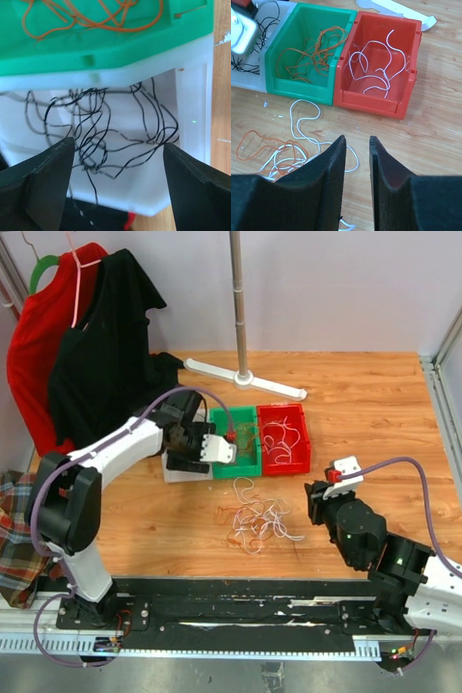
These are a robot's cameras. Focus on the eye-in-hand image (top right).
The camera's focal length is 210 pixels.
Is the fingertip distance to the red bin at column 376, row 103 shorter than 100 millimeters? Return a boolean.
false
